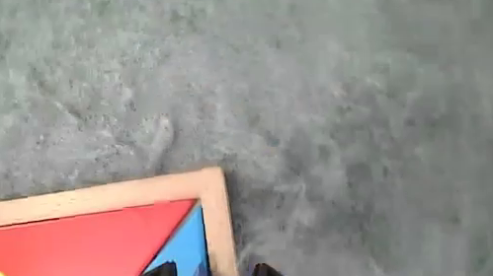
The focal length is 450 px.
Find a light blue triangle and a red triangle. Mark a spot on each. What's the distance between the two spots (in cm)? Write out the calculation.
Light blue triangle: pixel (185, 247), depth ≈ 16.8 cm
Red triangle: pixel (73, 261), depth ≈ 17.5 cm
Difference across the image ≈ 4.4 cm
Depth difference = 17.5 - 16.8 = 0.7 cm
Total distance = sqrt(difference across the image^2 + depth difference^2) = sqrt(4.4^2 + 0.7^2) = 4.5 cm
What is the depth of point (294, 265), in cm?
17.3
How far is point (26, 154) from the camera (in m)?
0.187
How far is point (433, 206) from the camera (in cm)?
16.4
